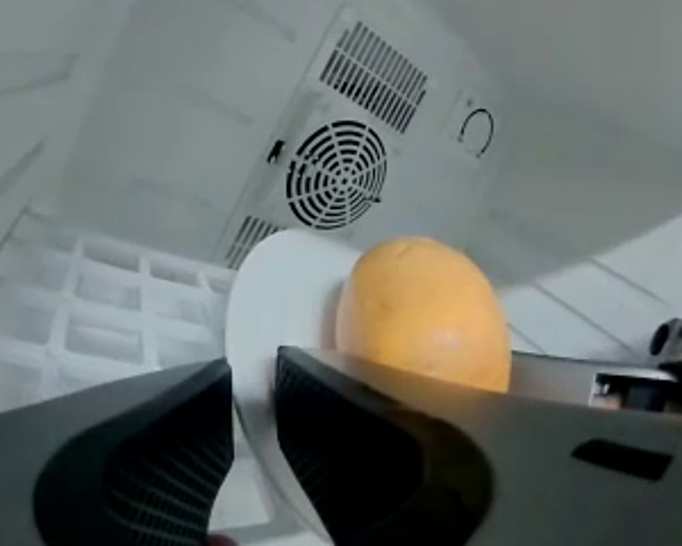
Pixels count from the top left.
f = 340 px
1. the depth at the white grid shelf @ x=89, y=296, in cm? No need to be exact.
Around 12 cm.
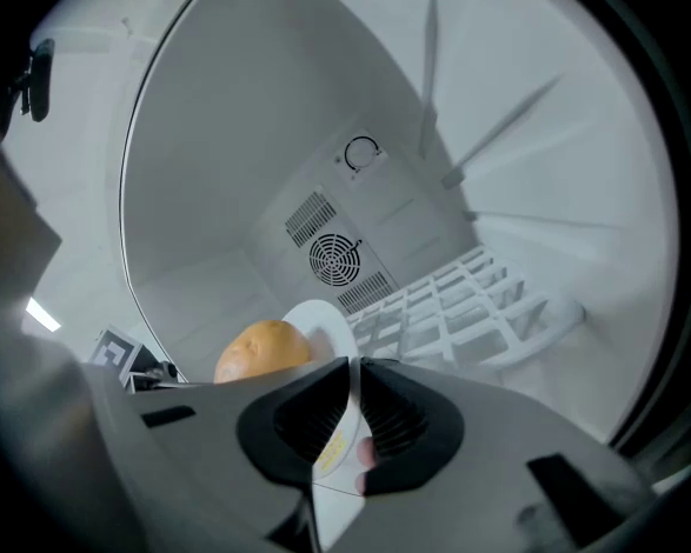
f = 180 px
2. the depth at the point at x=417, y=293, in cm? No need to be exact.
Around 19 cm.
